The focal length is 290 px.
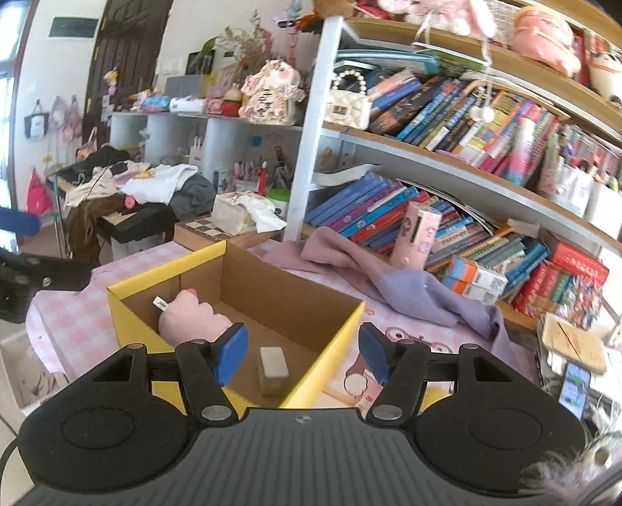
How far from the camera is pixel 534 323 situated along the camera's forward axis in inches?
21.49

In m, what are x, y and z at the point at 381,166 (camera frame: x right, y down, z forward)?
(0.251, -0.286, 0.843)

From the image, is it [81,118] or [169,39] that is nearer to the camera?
[169,39]

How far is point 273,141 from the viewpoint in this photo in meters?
1.033

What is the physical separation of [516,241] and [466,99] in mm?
364

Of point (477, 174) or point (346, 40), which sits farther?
point (346, 40)

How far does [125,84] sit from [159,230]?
145.1 centimetres

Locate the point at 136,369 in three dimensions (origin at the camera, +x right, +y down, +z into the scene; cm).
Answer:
(-4.6, 3.1, 6.7)

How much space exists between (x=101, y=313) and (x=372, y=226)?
0.641 meters

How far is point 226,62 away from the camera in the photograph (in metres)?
1.011

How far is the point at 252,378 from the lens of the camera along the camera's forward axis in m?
0.361

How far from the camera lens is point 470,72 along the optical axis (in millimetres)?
463

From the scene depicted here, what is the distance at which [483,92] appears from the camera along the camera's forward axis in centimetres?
50.0

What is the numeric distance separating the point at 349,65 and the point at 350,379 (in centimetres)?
66.3

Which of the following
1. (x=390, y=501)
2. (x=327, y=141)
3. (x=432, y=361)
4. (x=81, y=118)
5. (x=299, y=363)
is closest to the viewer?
(x=390, y=501)

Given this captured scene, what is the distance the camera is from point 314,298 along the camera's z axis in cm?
39.9

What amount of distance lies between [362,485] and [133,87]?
2041 mm

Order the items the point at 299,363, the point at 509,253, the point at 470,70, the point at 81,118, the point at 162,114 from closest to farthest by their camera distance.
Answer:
the point at 299,363
the point at 470,70
the point at 509,253
the point at 162,114
the point at 81,118

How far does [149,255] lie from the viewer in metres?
0.586

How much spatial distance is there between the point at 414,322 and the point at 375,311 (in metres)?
0.085

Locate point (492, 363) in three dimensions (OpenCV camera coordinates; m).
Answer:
(0.059, 0.032, 0.071)

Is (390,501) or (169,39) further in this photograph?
(169,39)

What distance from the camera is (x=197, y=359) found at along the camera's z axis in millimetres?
80
